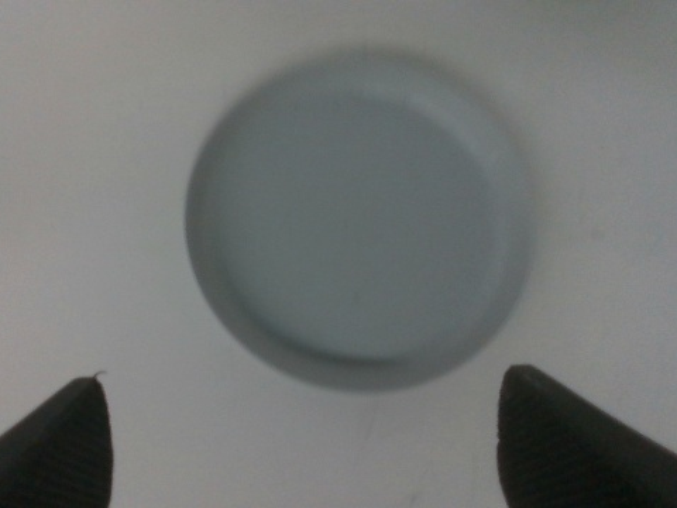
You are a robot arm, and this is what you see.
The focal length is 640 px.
Estimate the straight-line distance from the gripper tips to the grey bowl seen at (357, 232). Answer in centimeters.
22.8 cm
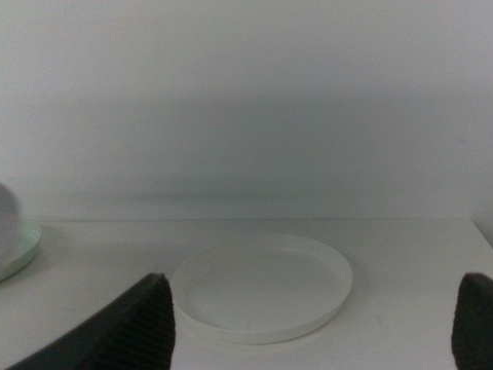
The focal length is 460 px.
Estimate the straight-line distance from the gripper tips to the white bowl seen at (262, 285). Answer in centimeters.
38.8 cm
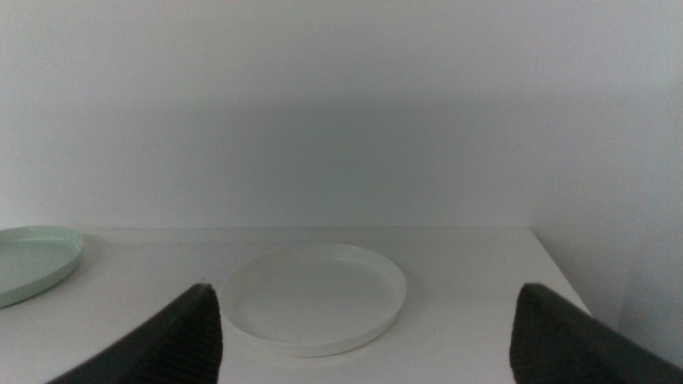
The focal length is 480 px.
Estimate the straight-line distance from the gripper tips to the white bowl seen at (311, 297). Answer in centimeters.
38.8 cm
